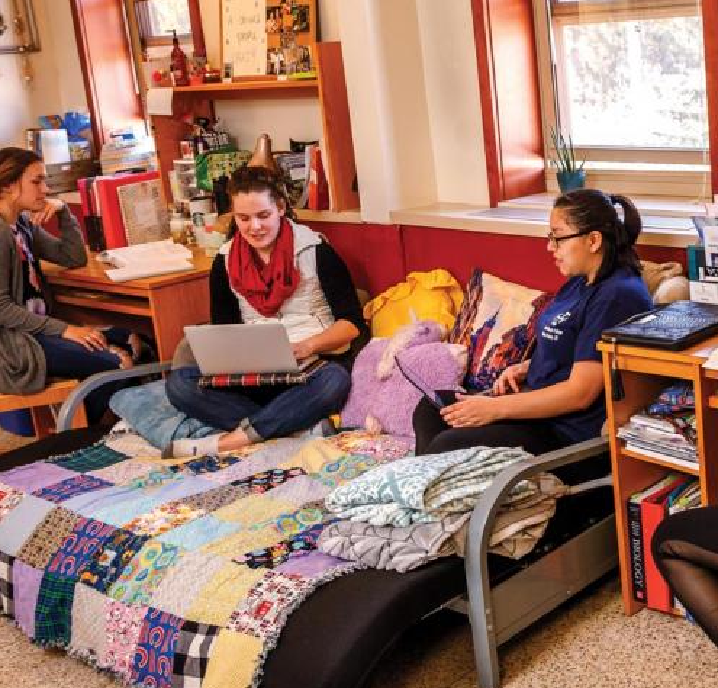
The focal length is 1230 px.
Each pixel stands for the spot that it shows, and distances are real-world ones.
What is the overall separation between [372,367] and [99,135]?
2538mm

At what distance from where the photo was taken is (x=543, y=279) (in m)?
4.08

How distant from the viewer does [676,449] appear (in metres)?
3.08

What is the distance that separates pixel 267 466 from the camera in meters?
3.79

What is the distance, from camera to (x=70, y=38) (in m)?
5.87

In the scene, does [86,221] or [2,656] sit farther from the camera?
[86,221]

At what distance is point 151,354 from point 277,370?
1046 mm

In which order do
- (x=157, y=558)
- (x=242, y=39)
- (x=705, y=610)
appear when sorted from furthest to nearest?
(x=242, y=39) > (x=157, y=558) > (x=705, y=610)

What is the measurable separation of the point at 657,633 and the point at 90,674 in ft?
4.83

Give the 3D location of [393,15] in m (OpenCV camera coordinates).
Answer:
(0.12, -1.18, 4.36)

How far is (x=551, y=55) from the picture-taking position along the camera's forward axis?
4.33 metres

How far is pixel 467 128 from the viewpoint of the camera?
4.45 m

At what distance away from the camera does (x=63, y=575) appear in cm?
331

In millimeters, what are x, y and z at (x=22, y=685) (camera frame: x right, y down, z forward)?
(-872, 883, 3276)

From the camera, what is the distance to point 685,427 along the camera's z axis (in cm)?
307

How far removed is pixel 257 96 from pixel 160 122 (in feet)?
1.47

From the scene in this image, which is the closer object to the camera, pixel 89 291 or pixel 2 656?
pixel 2 656

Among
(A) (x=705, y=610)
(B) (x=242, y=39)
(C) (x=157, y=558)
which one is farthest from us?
(B) (x=242, y=39)

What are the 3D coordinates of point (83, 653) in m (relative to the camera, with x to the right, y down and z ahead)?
(-0.70, 0.79, 3.21)

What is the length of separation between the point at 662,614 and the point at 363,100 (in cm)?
213

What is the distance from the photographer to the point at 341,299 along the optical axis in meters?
4.22

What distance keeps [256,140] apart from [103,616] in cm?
263

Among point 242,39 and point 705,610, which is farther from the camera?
point 242,39
